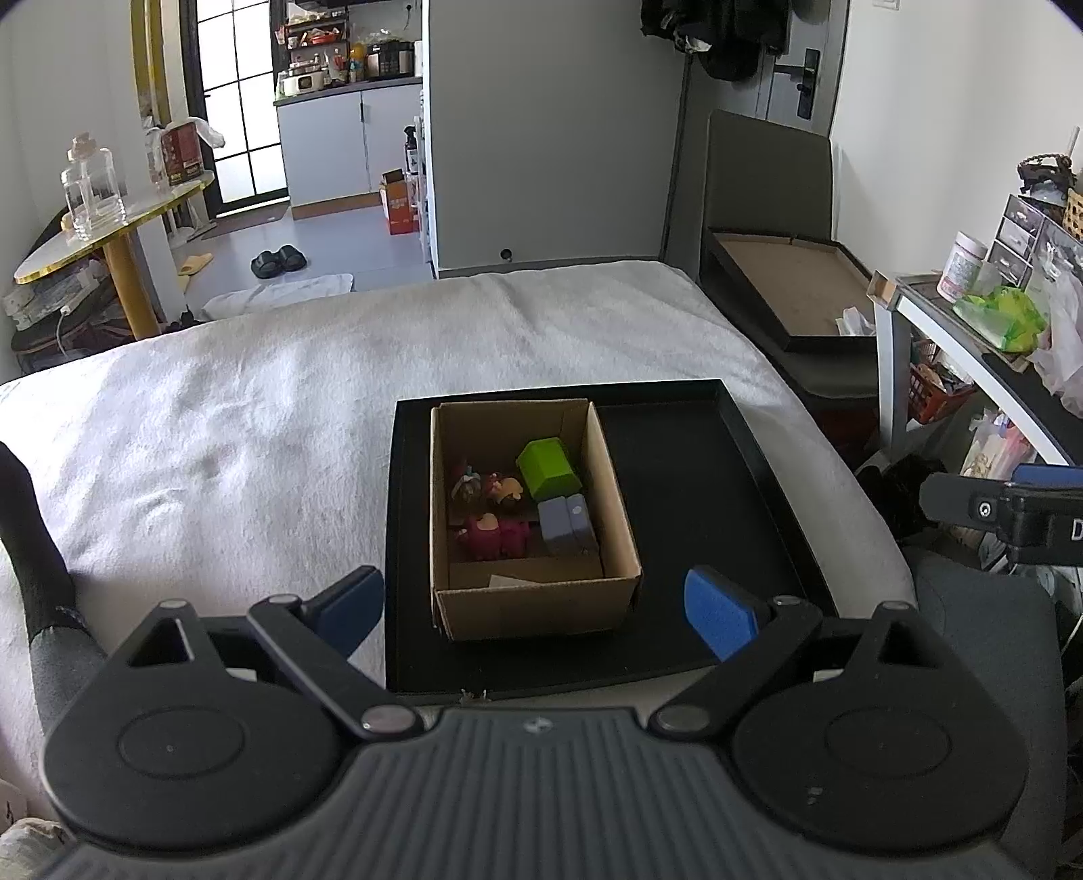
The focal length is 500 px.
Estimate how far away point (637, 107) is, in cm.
151.2
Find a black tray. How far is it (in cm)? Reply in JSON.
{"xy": [704, 499], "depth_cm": 53.7}
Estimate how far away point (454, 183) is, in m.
1.594
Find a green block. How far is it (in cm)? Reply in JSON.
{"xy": [547, 472], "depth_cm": 48.2}
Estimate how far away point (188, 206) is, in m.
2.459
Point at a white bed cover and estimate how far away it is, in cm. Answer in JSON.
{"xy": [212, 466], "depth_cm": 55.3}
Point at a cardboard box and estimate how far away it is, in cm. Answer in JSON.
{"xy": [577, 594], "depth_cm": 36.0}
